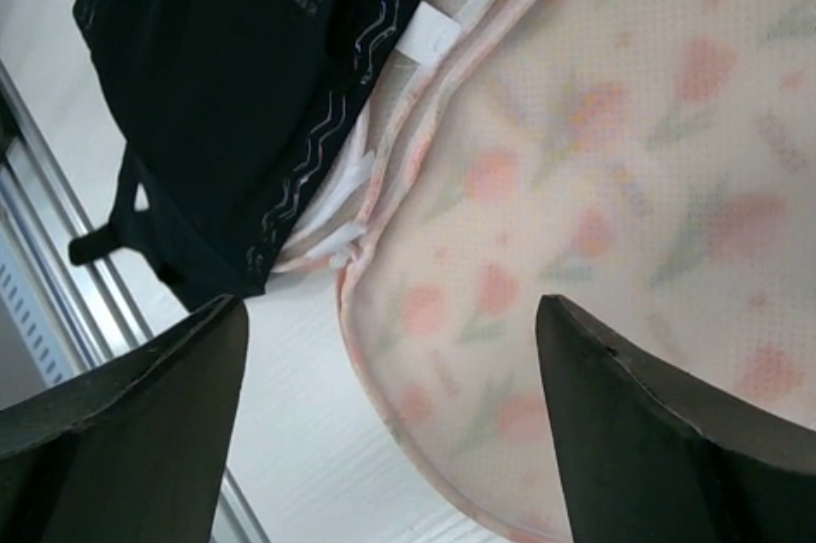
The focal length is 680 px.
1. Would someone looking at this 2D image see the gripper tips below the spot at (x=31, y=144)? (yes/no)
yes
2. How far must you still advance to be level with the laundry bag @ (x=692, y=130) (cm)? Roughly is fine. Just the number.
9
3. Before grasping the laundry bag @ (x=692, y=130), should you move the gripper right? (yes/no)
yes
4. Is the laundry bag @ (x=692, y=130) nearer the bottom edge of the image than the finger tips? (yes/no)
no
